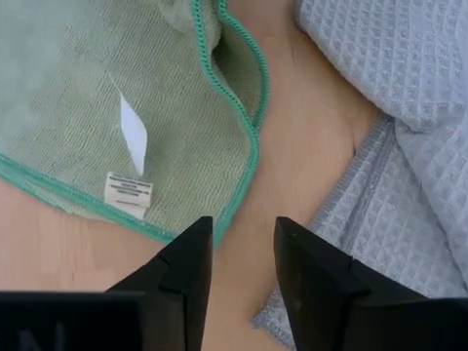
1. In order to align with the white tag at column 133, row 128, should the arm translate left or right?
left
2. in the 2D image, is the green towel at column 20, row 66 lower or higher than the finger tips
higher
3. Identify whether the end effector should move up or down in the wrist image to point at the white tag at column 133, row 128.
up
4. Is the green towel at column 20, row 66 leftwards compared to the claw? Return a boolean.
true
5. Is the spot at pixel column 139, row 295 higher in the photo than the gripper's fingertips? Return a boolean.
false
